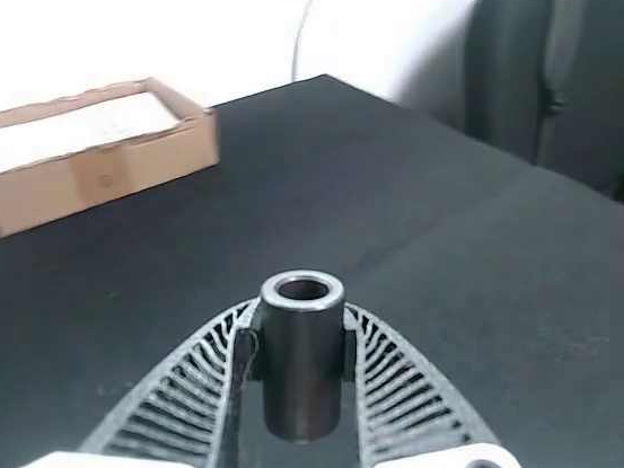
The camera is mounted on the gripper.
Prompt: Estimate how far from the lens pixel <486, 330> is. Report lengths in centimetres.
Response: Roughly 32.6 centimeters.

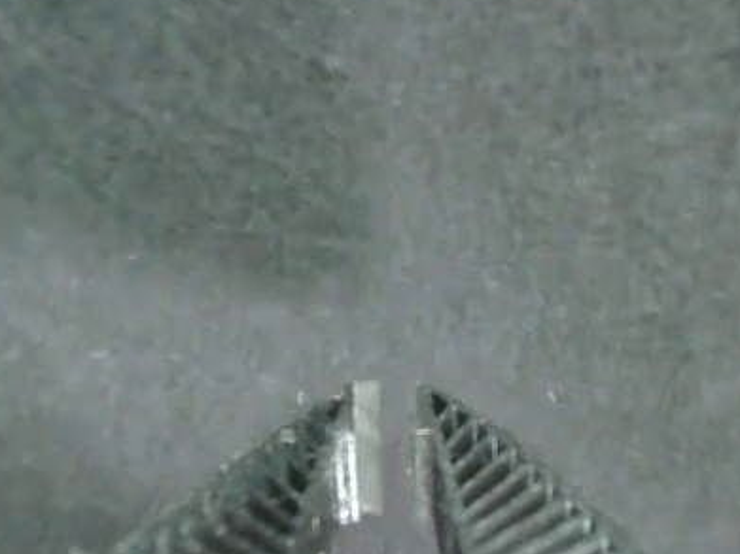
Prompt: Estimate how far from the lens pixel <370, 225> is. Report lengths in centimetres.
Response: Roughly 13.0 centimeters.

